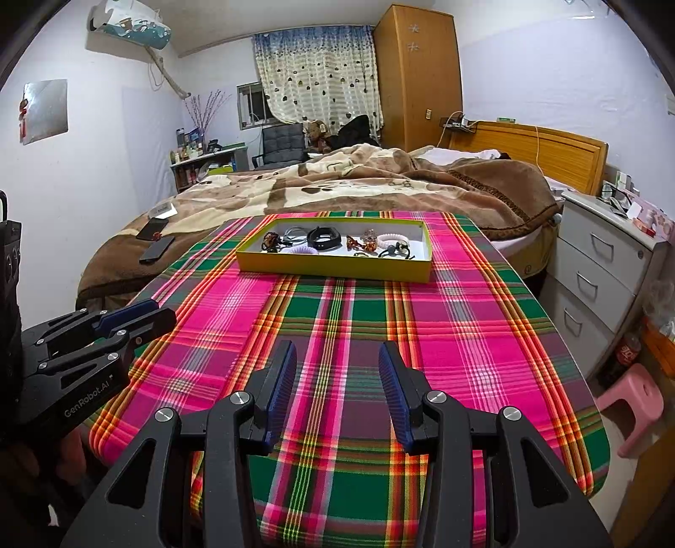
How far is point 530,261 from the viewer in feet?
2.387

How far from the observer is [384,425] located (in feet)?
0.559

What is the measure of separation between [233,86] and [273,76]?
457mm

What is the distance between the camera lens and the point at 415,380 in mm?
88

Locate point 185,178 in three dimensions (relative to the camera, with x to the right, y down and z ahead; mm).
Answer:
(-1576, -1099, 2235)

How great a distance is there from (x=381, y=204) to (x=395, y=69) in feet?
5.861

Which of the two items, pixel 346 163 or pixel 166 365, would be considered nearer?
pixel 166 365

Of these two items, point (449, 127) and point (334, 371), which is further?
point (449, 127)

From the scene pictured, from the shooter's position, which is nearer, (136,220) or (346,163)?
(136,220)

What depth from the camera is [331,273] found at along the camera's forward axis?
0.349 m

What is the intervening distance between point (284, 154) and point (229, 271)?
2406 mm

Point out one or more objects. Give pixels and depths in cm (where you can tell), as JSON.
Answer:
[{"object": "white coil ring", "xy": [392, 241]}, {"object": "shallow yellow box", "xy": [338, 266], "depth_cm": 33.9}, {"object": "pink stool", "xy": [637, 401]}, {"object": "grey nightstand", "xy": [603, 261]}, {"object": "black band", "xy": [324, 237]}]

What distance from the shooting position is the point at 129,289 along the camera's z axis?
0.582 metres

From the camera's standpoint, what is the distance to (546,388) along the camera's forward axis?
16.6 cm

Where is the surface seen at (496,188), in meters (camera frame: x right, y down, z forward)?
(0.618, -0.363, 0.810)

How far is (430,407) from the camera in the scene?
73 mm

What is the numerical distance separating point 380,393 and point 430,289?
0.541ft

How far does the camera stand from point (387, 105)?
81.29 inches
